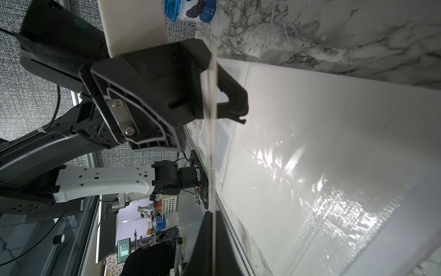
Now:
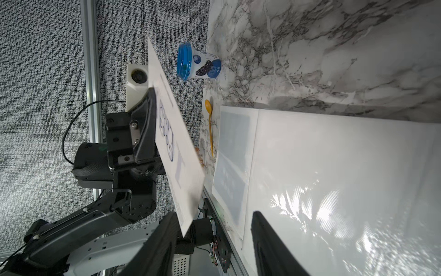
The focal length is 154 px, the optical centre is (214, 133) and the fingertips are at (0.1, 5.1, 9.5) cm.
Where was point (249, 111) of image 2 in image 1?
[240, 64]
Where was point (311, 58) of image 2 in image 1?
[312, 6]
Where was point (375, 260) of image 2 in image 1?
[323, 197]
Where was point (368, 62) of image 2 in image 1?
[366, 15]
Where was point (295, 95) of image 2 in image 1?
[288, 48]
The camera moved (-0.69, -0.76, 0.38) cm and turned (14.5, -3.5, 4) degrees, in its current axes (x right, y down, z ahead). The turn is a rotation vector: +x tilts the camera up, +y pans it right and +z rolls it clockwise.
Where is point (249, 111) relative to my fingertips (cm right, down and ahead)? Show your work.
Same point in image 1: (240, 64)
Lens distortion: small
Corrected for the turn = (240, 64) rotated by (-14.5, 3.5, -4) degrees = (244, 105)
Parallax in y = 105 − 111 = -6 px, too small to triangulate
Estimated depth ≈ 28.0 cm
Right of the camera ≈ 6.4 cm
Down from the camera ≈ -3.7 cm
From the fingertips = (right, down, depth) − fingertips = (6.4, -3.7, 28.0) − (0.1, 5.1, 9.5) = (6.3, -8.8, 18.5) cm
Is that point where the fingertips would close? no
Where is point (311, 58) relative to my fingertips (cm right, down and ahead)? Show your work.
Same point in image 1: (312, 6)
Lens distortion: small
Corrected for the turn = (312, 6) rotated by (-14.5, 3.5, -4) degrees = (302, 52)
Parallax in x = 302 − 311 = -9 px, too small to triangulate
Estimated depth ≈ 18.5 cm
Right of the camera ≈ 11.7 cm
Down from the camera ≈ -8.4 cm
From the fingertips = (right, down, depth) − fingertips = (11.7, -8.4, 18.5) − (0.1, 5.1, 9.5) = (11.6, -13.5, 9.0) cm
Is that point where the fingertips would close? no
